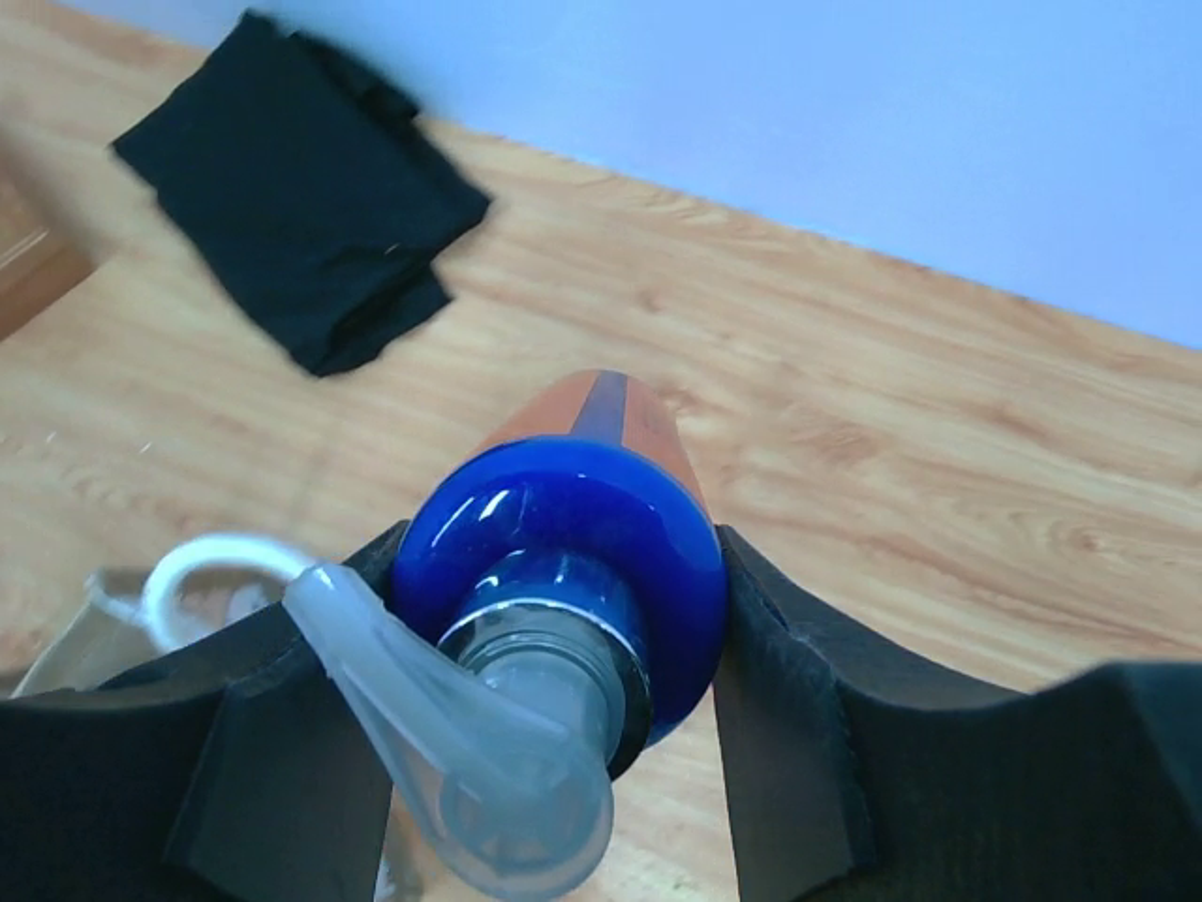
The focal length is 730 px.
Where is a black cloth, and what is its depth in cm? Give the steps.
Position in the image: (286, 158)
Opposite edges: (208, 56), (420, 322)
Apparent size = √((420 - 208)² + (322 - 56)²) = 340 px
True size ≈ 22.5 cm
Depth = focal length · true size / apparent size = 730 · 22.5 / 340 = 48.3 cm
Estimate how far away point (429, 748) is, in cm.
7.3
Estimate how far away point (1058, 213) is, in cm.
41.3
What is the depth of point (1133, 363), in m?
0.482
